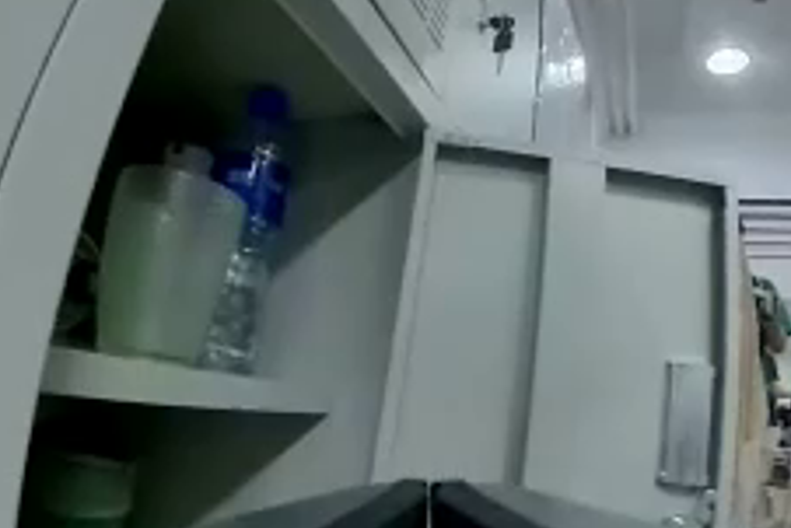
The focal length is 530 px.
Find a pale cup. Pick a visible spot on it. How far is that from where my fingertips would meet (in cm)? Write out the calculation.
Where the fingertips would meet: at (446, 473), depth ≈ 11.0 cm
Pale cup: at (166, 264), depth ≈ 27.1 cm
Ahead = object depth − fingertip depth = 27.1 − 11.0 = 16.1 cm
Right of the fingertips ≈ -14.0 cm
Down from the fingertips ≈ -3.5 cm
Total distance = √(ahead² + right² + down²) = √(16.1² + (-14.0)² + (-3.5)²) = 21.6 cm
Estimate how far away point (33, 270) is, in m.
0.138
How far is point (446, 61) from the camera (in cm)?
44.2
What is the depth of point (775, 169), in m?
5.806
